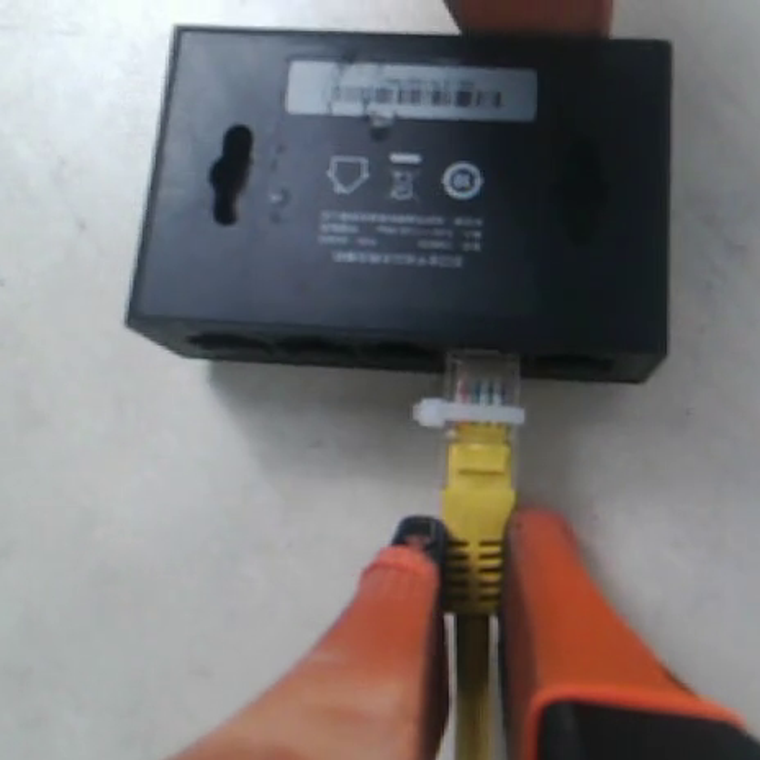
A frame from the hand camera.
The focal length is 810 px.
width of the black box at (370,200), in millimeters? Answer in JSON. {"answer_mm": 54}
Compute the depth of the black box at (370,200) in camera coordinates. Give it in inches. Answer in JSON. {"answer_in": 5}
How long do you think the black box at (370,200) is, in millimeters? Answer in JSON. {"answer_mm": 81}
